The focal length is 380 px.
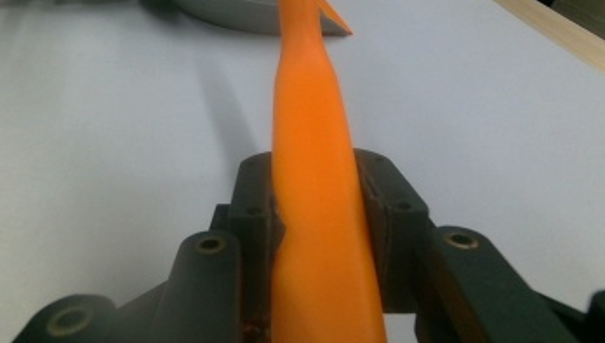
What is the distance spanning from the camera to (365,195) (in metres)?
0.086

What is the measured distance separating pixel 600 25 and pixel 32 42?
1526mm

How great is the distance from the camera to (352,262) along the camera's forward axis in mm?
75

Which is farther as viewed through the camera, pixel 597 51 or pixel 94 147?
pixel 597 51

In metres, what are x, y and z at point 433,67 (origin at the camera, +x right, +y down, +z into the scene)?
(0.093, -0.074, 0.272)

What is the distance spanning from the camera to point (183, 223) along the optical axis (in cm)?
15.9

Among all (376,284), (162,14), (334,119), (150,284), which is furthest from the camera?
(162,14)

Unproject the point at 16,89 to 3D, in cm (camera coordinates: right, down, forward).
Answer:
(-16.9, -4.8, 21.0)

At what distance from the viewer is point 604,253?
0.173m

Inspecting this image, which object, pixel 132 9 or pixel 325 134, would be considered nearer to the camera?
pixel 325 134

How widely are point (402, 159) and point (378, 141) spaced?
17 millimetres

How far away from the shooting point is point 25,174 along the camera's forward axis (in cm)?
16.7

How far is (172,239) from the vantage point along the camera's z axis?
153 millimetres

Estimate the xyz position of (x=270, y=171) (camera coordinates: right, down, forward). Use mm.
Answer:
(-8, 0, 95)

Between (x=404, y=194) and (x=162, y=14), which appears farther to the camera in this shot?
(x=162, y=14)

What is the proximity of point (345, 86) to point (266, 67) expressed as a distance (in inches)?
2.12

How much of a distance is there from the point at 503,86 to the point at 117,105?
0.248 metres

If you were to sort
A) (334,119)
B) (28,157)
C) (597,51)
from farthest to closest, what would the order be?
(597,51) > (28,157) > (334,119)

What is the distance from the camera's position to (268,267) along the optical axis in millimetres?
76

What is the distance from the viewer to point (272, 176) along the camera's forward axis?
0.307 ft

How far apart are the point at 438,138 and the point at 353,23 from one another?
5.60 inches

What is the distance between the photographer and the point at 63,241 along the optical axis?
14.6 cm

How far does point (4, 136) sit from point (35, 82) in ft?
0.163
